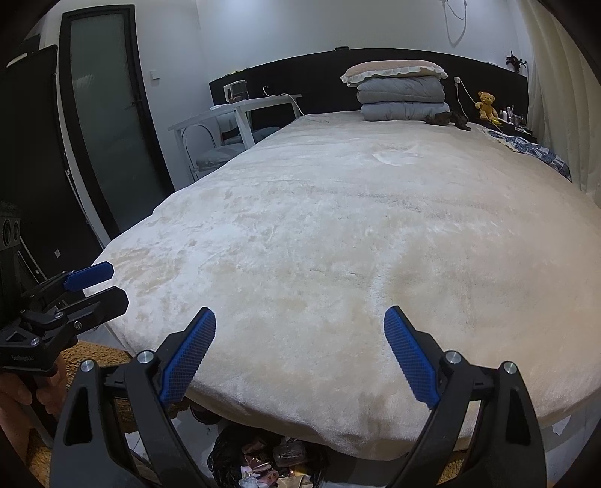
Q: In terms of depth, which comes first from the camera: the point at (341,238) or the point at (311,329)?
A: point at (311,329)
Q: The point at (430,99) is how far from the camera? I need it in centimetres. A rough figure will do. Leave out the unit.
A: 101
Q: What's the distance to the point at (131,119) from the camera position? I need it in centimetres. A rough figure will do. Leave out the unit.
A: 113
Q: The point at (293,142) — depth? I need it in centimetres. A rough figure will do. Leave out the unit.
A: 82
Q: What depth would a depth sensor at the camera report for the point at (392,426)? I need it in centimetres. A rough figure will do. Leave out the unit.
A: 13
